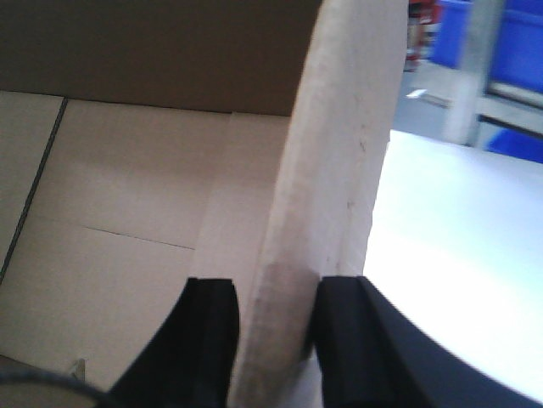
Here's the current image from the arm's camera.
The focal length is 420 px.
Looking at this photo, what's the depth of the point at (237,29) in mm? Answer in JSON.
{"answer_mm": 262}
Looking at this photo, what's the depth of the point at (139,47) in mm? Answer in JSON.
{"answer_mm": 310}
Looking at this photo, what's the depth of the point at (123,249) in mm? Answer in JSON.
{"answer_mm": 379}
Looking at this photo, what's the depth of the point at (16,197) in mm? Answer in JSON.
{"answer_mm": 422}
Looking at this photo, what's the depth of the point at (260,206) in mm? Answer in JSON.
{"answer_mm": 352}
Looking at this photo, what's the depth of the point at (325,261) in mm? Answer in JSON.
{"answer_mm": 120}
Estimate depth: the point at (275,172). (Unit: mm) Answer in JSON.
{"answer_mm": 356}
The point at (16,197) is how far from the point at (325,261) in mm? Answer in JSON.
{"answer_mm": 406}
